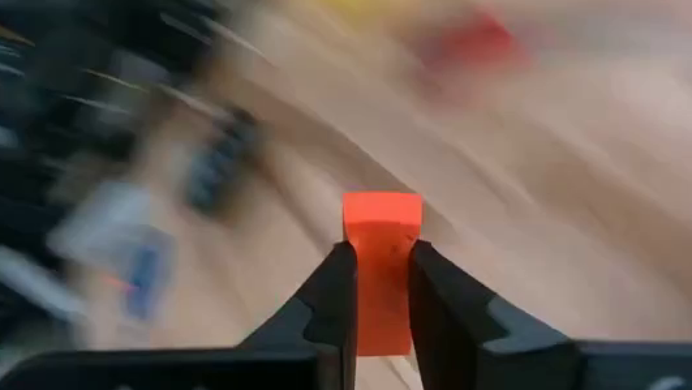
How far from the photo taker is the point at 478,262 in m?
0.276

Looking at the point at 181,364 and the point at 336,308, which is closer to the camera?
the point at 181,364

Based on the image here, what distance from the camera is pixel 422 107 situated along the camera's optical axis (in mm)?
350

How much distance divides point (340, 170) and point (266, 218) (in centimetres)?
9.3

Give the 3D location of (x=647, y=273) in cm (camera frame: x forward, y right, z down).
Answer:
(22.0, 15.8, 4.1)

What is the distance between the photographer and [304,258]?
1.205ft

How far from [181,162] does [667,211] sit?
1.693 feet

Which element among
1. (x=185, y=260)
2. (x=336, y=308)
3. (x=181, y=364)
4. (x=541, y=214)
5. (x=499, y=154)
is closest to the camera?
(x=181, y=364)

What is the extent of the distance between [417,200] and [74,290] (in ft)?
2.149

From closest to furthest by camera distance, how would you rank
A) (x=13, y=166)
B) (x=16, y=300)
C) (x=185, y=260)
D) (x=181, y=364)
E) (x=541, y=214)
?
1. (x=181, y=364)
2. (x=541, y=214)
3. (x=185, y=260)
4. (x=13, y=166)
5. (x=16, y=300)

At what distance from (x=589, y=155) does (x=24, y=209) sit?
67.4 centimetres

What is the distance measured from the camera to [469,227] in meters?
0.288

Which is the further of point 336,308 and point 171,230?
point 171,230

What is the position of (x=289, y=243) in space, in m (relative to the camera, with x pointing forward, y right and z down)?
(0.386, -0.051, 0.044)

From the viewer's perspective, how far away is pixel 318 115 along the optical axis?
1.400 feet

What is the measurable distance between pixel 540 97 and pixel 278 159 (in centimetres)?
25.4

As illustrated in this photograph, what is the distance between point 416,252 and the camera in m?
0.099

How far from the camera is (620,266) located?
0.228m

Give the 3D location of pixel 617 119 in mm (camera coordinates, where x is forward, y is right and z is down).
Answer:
(256, 166, -46)

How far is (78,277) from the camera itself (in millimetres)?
617

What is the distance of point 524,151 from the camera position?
0.932ft

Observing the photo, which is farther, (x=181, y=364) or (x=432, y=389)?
(x=432, y=389)

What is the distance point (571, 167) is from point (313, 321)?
0.247 m
